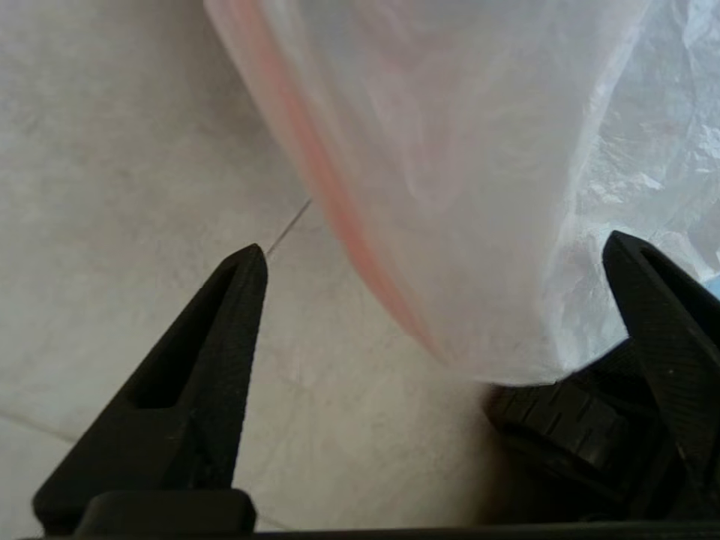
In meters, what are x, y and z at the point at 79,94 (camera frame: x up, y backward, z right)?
(0.091, -0.264, -0.145)

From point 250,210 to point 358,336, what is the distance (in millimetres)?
130

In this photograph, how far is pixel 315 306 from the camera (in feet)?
1.179

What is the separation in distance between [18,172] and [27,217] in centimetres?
2.3

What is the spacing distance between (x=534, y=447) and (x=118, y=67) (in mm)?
417

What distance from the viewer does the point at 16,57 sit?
9.76 inches

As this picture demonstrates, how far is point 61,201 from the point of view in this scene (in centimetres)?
26.7

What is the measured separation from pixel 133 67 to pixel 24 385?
0.181m

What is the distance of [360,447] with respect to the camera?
1.308 feet

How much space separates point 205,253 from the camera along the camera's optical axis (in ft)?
1.021

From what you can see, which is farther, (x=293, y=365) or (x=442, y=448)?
(x=442, y=448)

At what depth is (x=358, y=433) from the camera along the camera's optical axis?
396mm

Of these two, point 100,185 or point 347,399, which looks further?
point 347,399

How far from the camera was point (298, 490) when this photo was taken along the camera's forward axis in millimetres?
373

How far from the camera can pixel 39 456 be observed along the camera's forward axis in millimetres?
278

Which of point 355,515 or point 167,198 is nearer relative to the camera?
point 167,198

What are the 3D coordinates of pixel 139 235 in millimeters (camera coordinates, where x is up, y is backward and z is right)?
(20, -289, -127)
